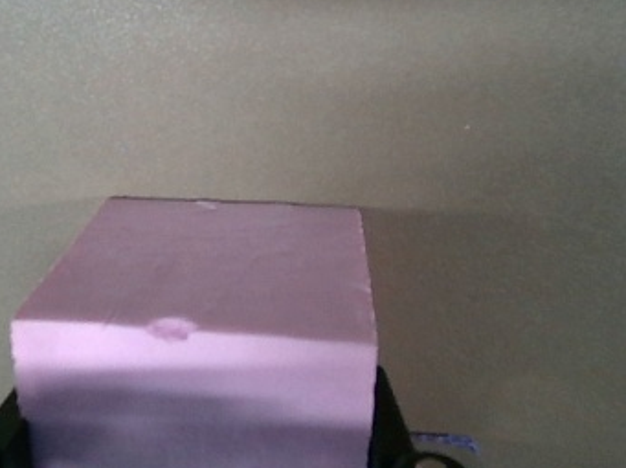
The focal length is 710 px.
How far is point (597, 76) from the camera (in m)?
0.156
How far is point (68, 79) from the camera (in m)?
0.169
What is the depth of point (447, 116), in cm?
16.2
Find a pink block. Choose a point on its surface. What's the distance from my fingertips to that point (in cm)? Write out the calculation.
Where the fingertips would meet: at (207, 418), depth ≈ 16.4 cm
Pink block: at (195, 347), depth ≈ 12.1 cm
Ahead = object depth - fingertip depth = 12.1 - 16.4 = -4.3 cm
Right of the fingertips ≈ 0.1 cm
Down from the fingertips ≈ -2.8 cm
Straight-line distance = √(ahead² + right² + down²) = √((-4.3)² + 0.1² + (-2.8)²) = 5.1 cm
